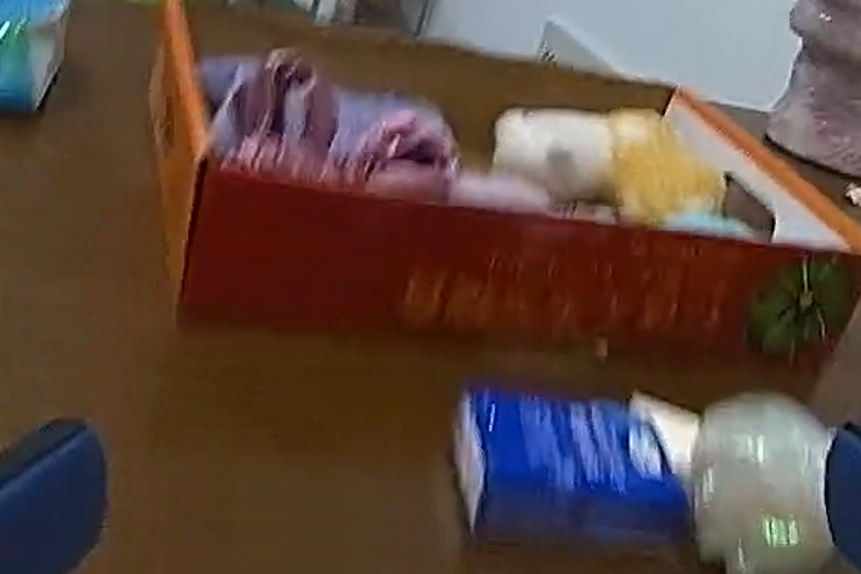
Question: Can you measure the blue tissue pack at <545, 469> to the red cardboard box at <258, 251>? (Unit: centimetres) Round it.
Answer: ~14 cm

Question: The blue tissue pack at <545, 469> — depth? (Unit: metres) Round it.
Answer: ~0.36 m

